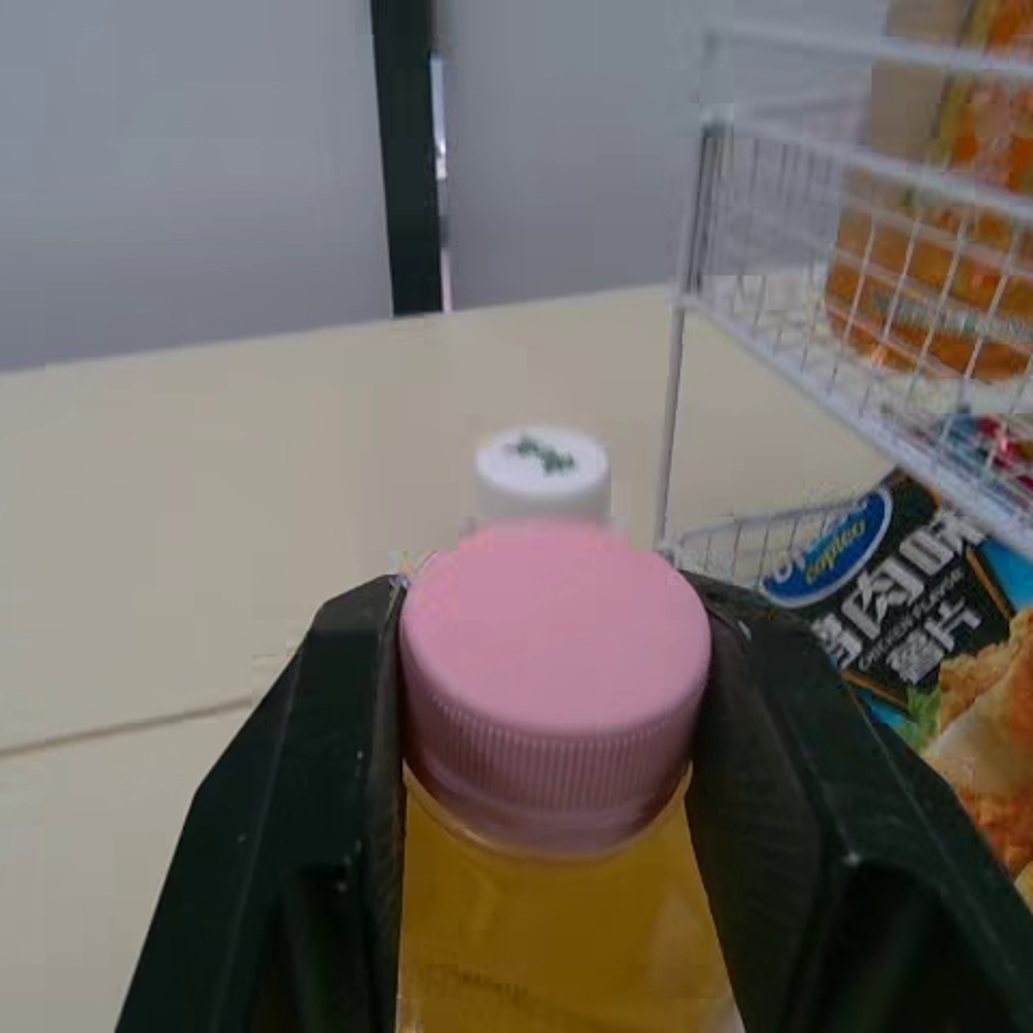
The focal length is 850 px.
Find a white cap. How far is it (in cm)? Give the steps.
Position in the image: (536, 472)
Endpoints: (476, 475), (610, 475)
Size in the image = 610 - 476 = 134 px
Actual size ≈ 2.9 cm
Distance from the camera = focal length · actual size / size in the image = 850 · 2.9 / 134 = 18.4 cm
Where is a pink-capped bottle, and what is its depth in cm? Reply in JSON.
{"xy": [556, 646], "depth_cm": 7.8}
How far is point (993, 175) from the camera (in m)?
0.19
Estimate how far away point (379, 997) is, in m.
0.06
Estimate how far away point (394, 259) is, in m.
0.77
